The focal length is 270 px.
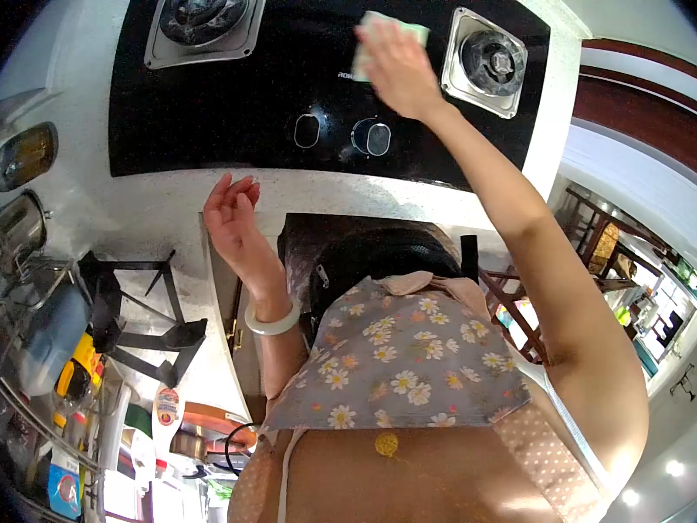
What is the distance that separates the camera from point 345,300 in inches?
13.39

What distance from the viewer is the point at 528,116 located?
1.269 ft

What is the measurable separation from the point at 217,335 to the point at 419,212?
493 mm

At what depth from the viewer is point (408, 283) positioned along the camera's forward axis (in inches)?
11.99

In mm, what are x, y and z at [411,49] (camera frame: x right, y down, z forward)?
(86, -308, 289)

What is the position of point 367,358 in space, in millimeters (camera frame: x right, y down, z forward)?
(15, 79, 208)

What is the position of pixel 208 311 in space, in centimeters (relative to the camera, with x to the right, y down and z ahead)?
(-28.9, 10.0, 48.8)

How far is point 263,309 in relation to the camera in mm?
300

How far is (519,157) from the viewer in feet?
1.44

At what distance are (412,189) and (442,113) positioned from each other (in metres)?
0.17

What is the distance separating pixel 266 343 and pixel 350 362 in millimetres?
162

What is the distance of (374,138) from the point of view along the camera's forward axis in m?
0.35

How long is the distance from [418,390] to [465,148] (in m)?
0.28

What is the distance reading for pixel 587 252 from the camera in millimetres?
1413

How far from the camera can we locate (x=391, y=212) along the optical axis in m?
0.47

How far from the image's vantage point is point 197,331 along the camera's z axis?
445mm
